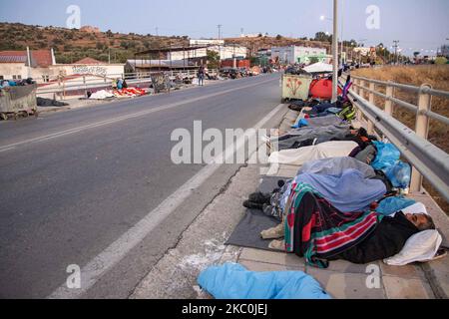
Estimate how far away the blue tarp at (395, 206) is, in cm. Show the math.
Opposite edges: (376, 212), (409, 198)
True size ≈ 34.5 cm
Size in pixels = √((409 - 376)² + (212 - 198)²) = 36 px
Focal length ≈ 410 px
Depth = focal length × true size / size in pixels = 410 × 34.5 / 36 = 392.9 cm
